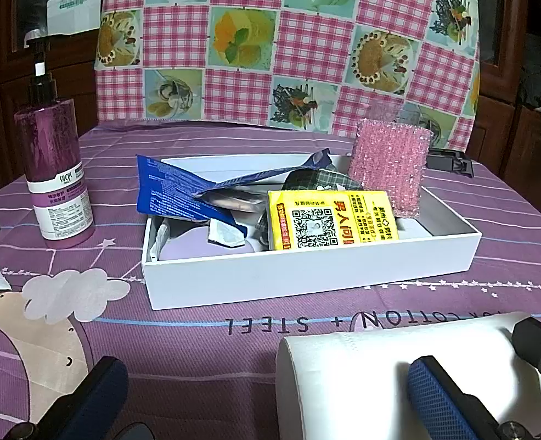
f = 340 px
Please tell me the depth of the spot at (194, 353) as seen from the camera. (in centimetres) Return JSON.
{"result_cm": 18.2}
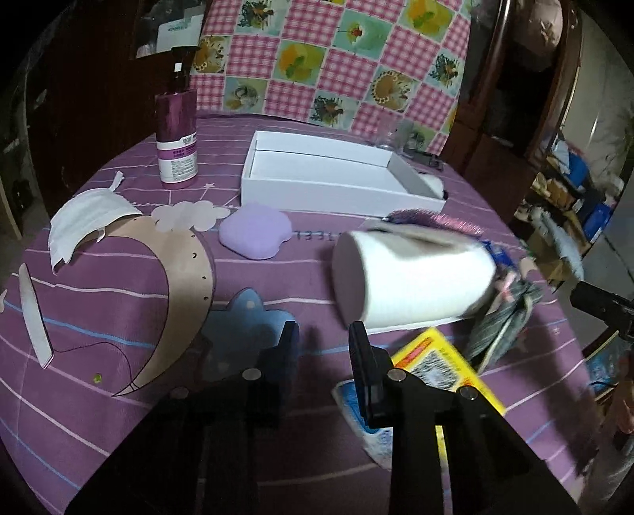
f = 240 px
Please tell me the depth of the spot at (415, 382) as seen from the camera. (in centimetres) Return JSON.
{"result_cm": 7.2}
